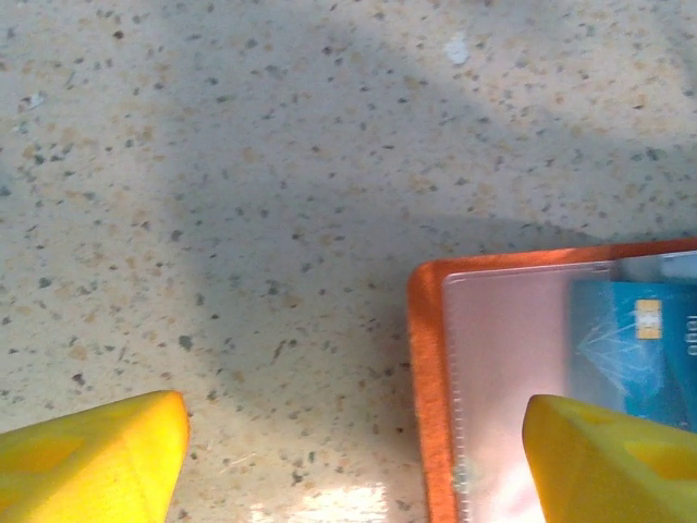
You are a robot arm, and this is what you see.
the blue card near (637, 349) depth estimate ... 12 centimeters
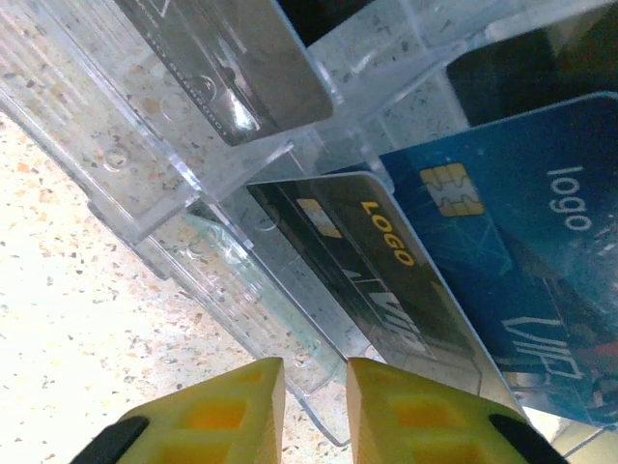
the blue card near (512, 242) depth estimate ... 7 centimeters
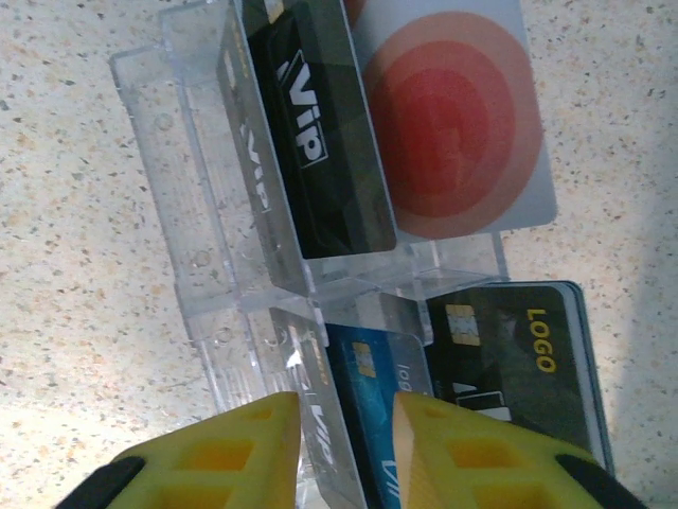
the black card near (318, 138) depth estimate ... 12 centimeters
